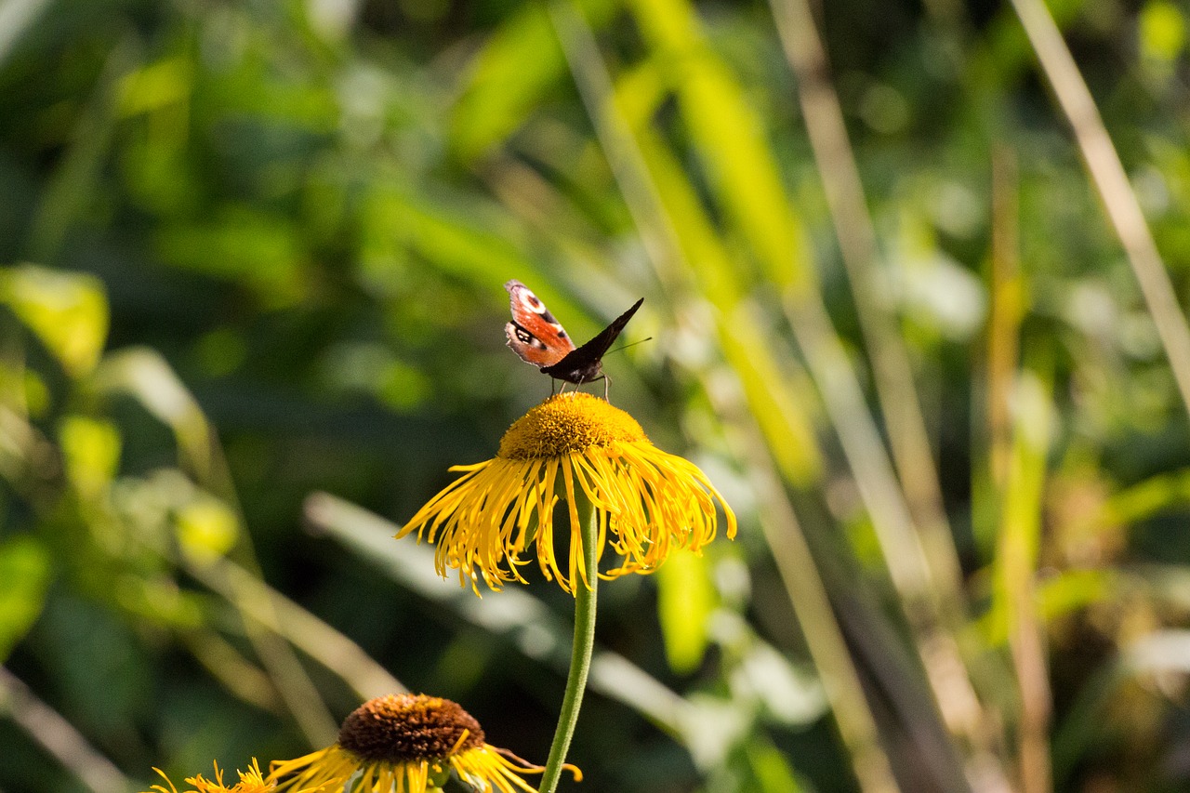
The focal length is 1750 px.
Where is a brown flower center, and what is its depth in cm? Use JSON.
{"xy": [408, 729], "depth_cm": 36.2}
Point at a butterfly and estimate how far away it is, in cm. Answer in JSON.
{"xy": [556, 340], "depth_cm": 42.3}
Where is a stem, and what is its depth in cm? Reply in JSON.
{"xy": [576, 650], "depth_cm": 34.7}
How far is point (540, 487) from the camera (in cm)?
38.2
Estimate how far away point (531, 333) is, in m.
0.42
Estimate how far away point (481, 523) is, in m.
0.38
